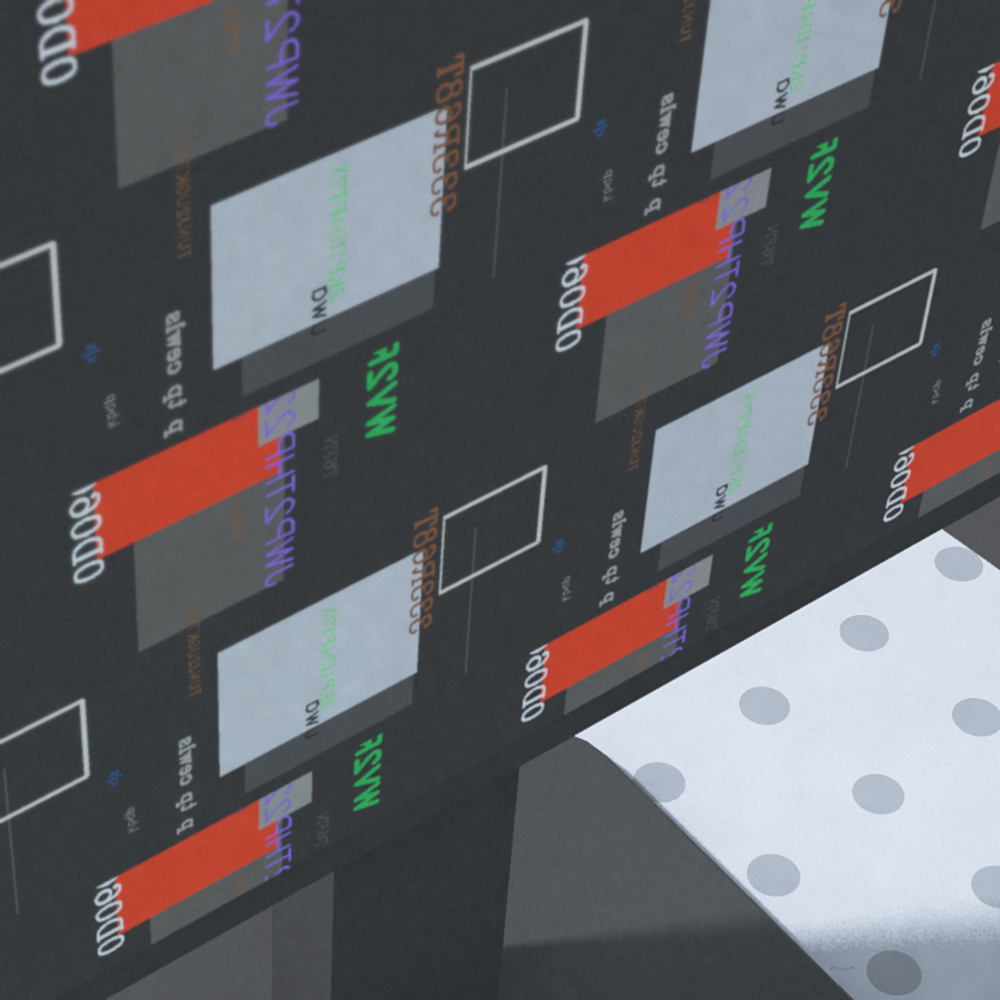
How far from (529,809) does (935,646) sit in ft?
0.485

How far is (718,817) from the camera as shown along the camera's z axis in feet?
2.807

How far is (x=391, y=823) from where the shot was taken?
0.678m

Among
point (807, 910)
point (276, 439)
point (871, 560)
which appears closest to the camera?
point (276, 439)

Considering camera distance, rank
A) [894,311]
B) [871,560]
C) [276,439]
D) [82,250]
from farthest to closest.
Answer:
[871,560]
[894,311]
[276,439]
[82,250]

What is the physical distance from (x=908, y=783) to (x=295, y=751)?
11.31 inches

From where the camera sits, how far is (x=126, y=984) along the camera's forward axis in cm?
64.8

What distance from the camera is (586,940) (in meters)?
0.809

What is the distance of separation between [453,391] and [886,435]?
0.160 m

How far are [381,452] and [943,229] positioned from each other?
6.26 inches

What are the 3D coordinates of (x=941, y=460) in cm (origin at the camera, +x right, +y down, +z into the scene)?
(11.0, -1.0, 74.0)

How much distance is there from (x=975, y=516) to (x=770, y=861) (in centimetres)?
108.2

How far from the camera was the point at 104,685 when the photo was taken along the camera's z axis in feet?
1.894

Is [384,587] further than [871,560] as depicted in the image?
No

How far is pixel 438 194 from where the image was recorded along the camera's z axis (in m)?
0.552

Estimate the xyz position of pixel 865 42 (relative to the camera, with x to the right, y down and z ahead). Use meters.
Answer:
(0.075, -0.094, 0.610)

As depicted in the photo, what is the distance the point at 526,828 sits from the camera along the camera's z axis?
0.836 metres

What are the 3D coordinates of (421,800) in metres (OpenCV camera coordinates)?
(-0.018, 0.069, 0.680)

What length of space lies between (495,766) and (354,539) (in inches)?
4.32

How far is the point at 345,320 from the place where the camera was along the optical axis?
1.827 ft

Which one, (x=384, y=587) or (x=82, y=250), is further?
(x=384, y=587)

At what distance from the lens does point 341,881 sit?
0.698 m
